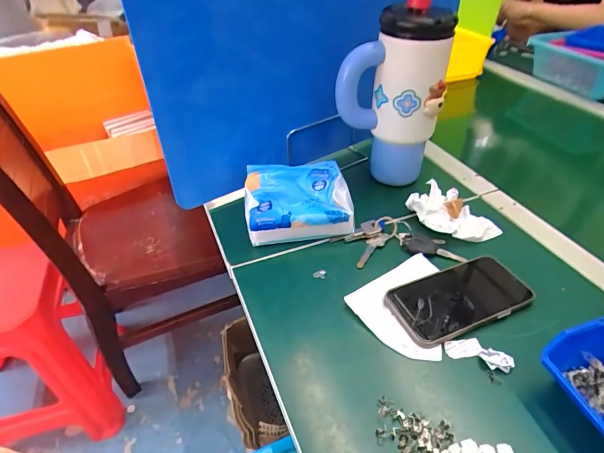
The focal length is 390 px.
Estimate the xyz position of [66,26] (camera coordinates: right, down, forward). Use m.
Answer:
(-1.279, -1.086, 2.132)

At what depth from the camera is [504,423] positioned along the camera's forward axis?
1.155 feet

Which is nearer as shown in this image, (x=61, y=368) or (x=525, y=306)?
(x=525, y=306)

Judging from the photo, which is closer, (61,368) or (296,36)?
(296,36)

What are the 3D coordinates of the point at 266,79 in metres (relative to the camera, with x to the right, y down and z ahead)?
(-0.052, -0.214, 0.570)

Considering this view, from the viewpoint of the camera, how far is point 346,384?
37.8 cm

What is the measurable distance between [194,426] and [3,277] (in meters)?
0.59

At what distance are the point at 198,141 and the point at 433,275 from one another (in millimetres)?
368

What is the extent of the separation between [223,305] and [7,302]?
0.48 meters

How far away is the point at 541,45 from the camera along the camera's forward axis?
99.5 centimetres

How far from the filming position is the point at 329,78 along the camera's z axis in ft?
2.57

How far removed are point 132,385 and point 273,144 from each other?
0.81 m

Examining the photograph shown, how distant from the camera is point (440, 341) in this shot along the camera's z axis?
40.8 centimetres

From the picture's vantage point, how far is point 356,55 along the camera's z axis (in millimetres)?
516

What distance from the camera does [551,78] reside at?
97.6cm

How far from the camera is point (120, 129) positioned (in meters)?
1.47

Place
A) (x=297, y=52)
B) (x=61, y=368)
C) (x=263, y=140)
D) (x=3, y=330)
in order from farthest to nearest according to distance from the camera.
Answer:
(x=61, y=368) → (x=3, y=330) → (x=297, y=52) → (x=263, y=140)

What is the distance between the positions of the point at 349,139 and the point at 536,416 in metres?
0.49

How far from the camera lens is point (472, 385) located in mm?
378

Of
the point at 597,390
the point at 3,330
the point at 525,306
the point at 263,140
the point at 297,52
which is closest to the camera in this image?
the point at 597,390

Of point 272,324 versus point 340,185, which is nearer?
point 272,324

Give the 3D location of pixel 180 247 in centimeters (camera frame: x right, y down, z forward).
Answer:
(-30.0, 5.3, 97.2)

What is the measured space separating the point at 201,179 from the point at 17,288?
58.7cm
